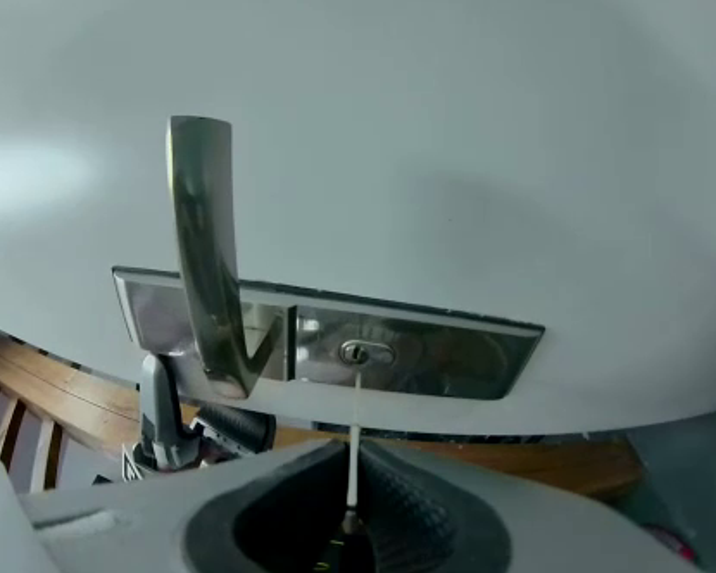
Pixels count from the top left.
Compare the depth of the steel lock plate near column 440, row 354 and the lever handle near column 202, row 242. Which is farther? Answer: The steel lock plate.
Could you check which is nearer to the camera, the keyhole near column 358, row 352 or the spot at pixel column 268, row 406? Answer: The keyhole near column 358, row 352.
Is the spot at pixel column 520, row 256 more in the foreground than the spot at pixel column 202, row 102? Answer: No.
